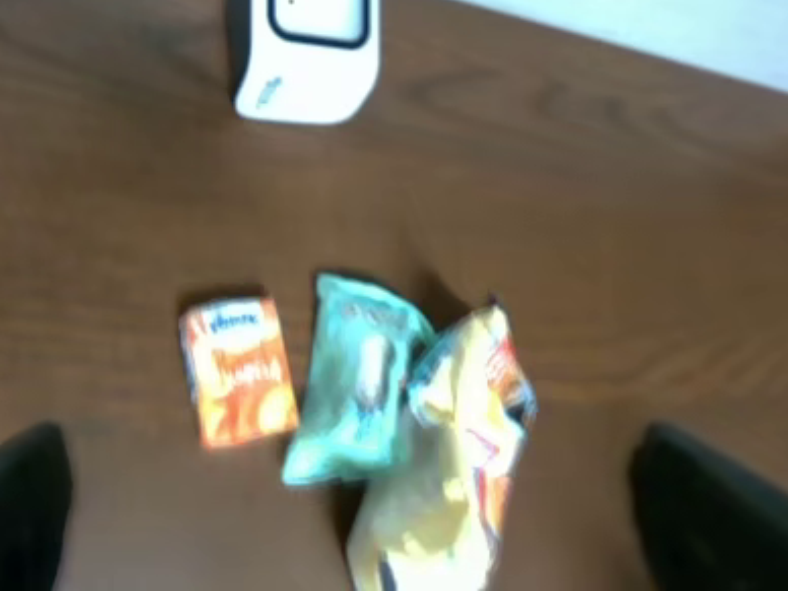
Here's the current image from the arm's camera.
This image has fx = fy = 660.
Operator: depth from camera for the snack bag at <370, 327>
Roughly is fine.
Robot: 392 mm
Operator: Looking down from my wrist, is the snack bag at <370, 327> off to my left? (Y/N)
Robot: N
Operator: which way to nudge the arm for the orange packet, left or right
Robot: left
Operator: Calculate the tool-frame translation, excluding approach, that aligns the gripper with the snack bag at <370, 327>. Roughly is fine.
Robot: right: 14 mm and down: 154 mm
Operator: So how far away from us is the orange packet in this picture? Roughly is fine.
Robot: 360 mm
